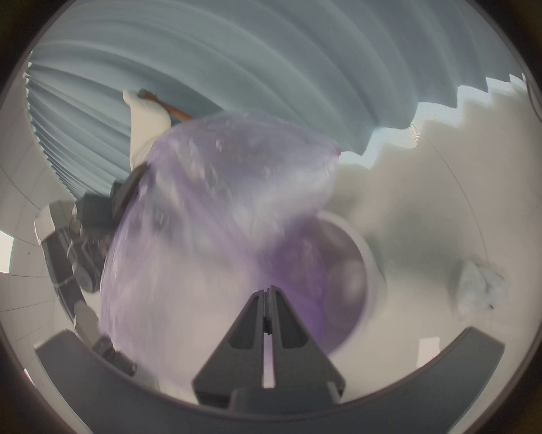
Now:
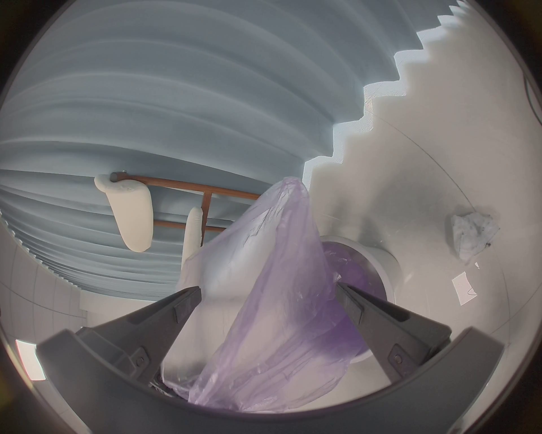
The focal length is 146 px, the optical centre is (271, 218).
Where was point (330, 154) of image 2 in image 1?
[361, 153]
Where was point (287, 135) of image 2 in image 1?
[324, 114]
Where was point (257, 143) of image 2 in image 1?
[291, 114]
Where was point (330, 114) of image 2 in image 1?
[376, 115]
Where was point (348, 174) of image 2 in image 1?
[372, 180]
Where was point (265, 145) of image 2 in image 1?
[299, 119]
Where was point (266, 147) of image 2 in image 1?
[299, 121]
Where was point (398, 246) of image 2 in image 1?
[395, 274]
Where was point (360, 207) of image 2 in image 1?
[371, 217]
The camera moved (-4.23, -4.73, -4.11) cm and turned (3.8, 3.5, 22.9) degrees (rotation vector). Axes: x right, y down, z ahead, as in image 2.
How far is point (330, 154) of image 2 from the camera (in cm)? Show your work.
In image 1: (361, 153)
Lens distortion: too large to triangulate
Estimated depth ~ 48.6 cm
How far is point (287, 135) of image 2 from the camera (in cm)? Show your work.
In image 1: (324, 114)
Lens distortion: too large to triangulate
Estimated depth ~ 41.9 cm
